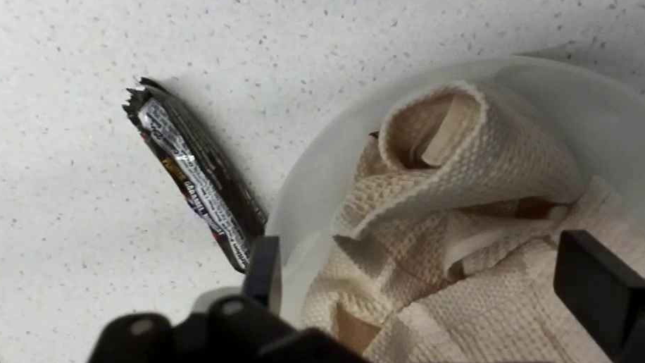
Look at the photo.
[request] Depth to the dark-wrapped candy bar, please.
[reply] 29.4 cm
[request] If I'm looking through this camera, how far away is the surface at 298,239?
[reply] 26.8 cm
